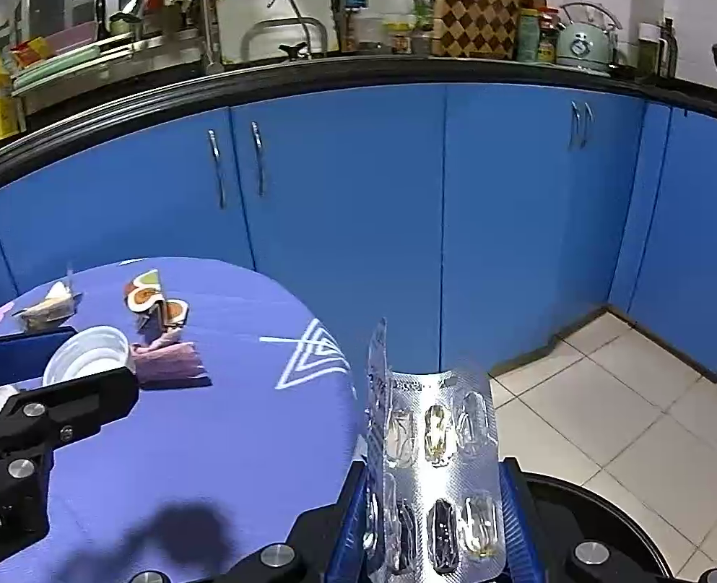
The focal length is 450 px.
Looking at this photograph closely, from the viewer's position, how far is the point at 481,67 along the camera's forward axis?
71.7cm

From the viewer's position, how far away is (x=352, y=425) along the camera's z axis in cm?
24.1

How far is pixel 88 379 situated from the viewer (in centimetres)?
12.2

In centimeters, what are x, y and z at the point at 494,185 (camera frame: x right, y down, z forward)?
(26.6, -22.0, 84.8)

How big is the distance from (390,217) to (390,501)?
689mm

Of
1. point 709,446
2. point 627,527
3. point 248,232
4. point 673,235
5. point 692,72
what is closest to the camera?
point 627,527

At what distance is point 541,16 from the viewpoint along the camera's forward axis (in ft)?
4.06

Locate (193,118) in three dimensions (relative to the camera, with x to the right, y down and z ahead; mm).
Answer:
(-231, -240, 550)

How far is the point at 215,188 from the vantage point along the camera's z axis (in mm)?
608

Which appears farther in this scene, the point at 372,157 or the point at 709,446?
the point at 709,446

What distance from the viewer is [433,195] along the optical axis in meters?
0.80

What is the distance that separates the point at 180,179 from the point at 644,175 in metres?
1.17

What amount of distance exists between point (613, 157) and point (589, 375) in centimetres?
60.3

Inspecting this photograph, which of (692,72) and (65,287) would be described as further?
(692,72)

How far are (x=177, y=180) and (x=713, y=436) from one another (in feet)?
4.20

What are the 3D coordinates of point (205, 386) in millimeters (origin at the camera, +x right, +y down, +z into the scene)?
(-103, 60, 279)

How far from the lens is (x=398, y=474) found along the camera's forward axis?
0.12 meters

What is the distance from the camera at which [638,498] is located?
725 mm

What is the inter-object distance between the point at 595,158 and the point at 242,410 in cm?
103.5

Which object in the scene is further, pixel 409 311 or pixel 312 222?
pixel 409 311

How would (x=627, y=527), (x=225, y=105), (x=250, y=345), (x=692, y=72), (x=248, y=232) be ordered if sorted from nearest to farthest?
(x=627, y=527)
(x=250, y=345)
(x=225, y=105)
(x=248, y=232)
(x=692, y=72)

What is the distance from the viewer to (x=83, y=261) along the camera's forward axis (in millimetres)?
546
